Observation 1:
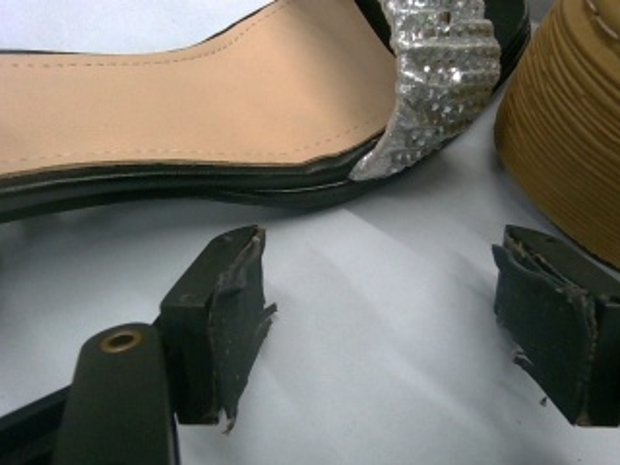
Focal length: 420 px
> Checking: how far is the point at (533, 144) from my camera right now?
3.9 inches.
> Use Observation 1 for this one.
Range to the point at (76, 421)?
2.0 inches.
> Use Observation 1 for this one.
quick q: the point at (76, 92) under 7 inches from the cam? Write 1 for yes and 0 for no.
1
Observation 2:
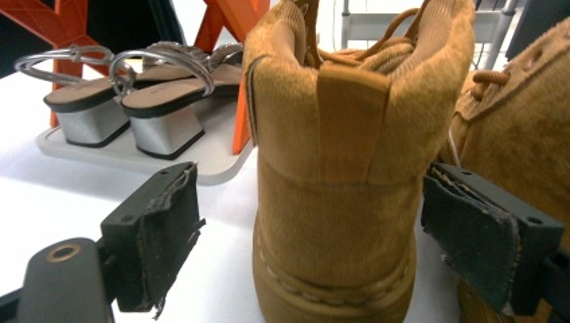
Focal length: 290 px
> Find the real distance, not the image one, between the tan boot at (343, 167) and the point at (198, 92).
8.9 inches.
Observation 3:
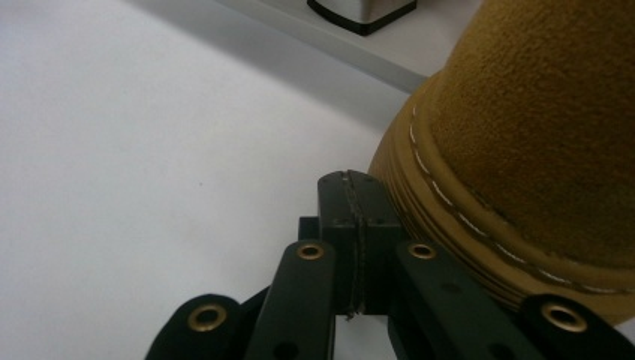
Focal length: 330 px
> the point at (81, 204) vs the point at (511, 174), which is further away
The point at (81, 204).
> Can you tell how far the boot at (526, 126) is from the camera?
2.6 inches.
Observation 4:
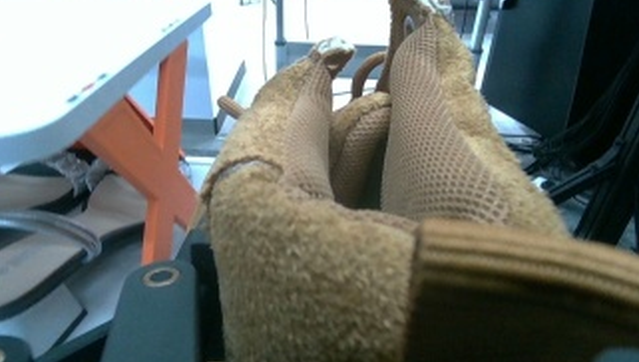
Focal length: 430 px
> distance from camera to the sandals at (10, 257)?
9.9 inches.
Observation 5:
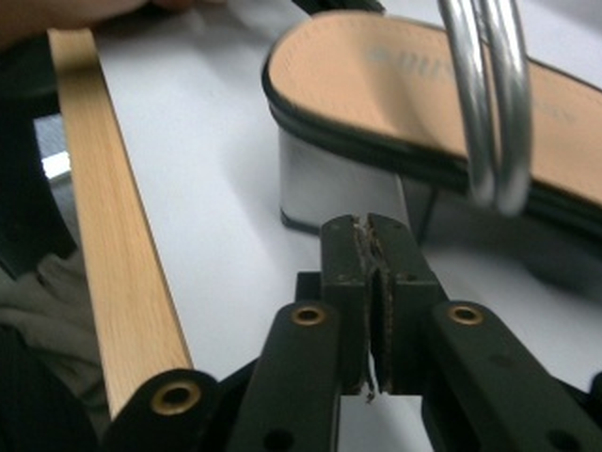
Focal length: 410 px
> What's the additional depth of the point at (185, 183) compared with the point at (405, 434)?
2.5 inches.
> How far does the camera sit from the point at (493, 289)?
4.6 inches.
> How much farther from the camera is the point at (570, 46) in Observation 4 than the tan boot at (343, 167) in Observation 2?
50.3 inches.
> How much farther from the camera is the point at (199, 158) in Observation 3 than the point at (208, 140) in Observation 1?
1.6 inches.
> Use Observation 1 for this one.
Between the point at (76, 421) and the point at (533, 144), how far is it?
4.1 inches.
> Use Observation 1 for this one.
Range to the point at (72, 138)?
3.7 inches.
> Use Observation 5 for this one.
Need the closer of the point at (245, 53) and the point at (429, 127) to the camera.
The point at (429, 127).
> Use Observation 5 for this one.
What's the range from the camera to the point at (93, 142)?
7.5 inches.
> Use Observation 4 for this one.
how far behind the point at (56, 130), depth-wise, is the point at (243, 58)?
81.1 inches.
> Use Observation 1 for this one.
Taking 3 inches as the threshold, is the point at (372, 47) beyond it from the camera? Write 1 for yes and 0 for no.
1
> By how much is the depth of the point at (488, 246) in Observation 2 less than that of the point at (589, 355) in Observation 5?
1.3 inches.
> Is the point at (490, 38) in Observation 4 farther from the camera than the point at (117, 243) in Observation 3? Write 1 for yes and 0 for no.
1
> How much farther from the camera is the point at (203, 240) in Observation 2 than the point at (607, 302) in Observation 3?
5.7 inches.
